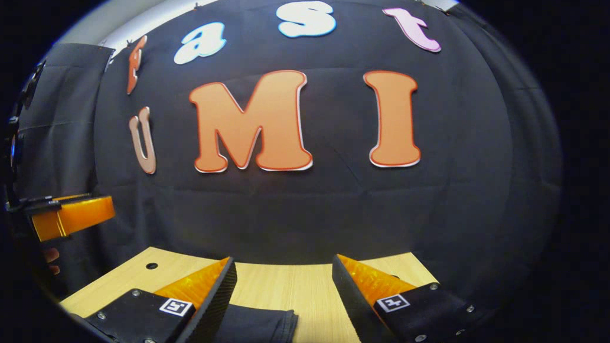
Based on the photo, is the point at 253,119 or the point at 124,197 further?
the point at 124,197

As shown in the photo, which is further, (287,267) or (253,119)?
(287,267)

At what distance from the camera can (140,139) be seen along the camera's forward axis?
0.515 m

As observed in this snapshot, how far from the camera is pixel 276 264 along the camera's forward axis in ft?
1.861

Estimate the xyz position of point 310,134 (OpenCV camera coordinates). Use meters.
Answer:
(0.017, -0.107, 0.474)

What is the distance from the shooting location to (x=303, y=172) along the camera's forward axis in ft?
1.626

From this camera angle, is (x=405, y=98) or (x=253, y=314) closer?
(x=253, y=314)

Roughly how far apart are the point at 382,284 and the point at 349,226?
0.462 meters

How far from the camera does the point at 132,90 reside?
466mm

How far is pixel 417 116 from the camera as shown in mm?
454

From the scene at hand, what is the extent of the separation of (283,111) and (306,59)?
184mm

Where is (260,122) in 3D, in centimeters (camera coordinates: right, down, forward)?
(-11.2, -14.5, 46.8)

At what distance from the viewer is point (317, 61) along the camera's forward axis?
1.420ft

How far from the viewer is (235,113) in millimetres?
465

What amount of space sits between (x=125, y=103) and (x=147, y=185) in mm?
433

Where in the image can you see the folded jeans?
(254, 337)

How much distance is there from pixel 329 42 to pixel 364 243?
68.9 cm

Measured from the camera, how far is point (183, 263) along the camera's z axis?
1.717ft
